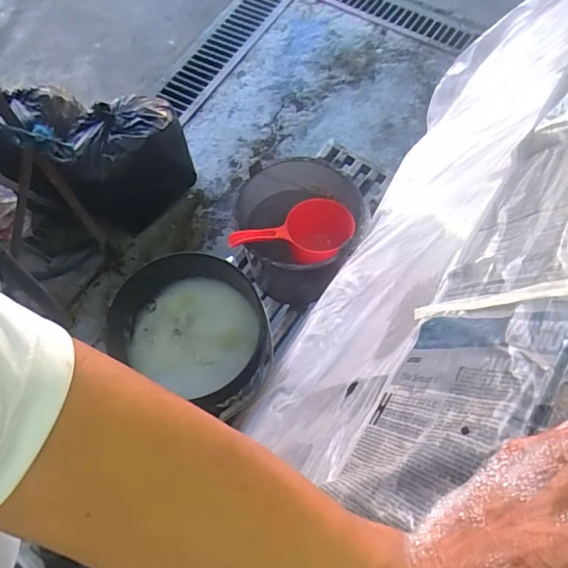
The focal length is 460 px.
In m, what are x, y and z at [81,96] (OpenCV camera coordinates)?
(-1.043, -0.965, 2.349)

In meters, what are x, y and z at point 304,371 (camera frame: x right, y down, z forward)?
(0.034, 0.148, 0.771)

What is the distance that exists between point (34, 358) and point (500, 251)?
44.8cm

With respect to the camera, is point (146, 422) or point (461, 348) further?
point (461, 348)

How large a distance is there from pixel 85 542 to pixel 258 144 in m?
2.287

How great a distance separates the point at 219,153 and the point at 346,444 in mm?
1971

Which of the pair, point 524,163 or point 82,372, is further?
point 524,163

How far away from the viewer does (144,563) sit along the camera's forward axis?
209 millimetres

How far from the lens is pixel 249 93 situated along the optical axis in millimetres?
2423

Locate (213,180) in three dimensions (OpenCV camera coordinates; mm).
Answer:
(-334, -492, 2174)

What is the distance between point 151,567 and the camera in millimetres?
210

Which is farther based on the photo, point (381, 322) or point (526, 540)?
point (381, 322)

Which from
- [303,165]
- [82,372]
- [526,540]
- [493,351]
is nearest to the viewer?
[82,372]

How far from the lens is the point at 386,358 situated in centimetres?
53.0

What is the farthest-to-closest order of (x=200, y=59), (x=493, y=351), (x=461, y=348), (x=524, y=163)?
(x=200, y=59) > (x=524, y=163) > (x=461, y=348) > (x=493, y=351)

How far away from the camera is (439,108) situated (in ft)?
4.341

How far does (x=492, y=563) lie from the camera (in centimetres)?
22.5

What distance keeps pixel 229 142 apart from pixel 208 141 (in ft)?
0.420

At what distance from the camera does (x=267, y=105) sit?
7.814ft

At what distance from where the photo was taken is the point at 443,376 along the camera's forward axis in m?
0.407

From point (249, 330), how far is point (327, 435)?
0.477 metres

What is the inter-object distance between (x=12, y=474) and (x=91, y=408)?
1.49 inches

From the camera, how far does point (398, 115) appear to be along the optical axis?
100.66 inches
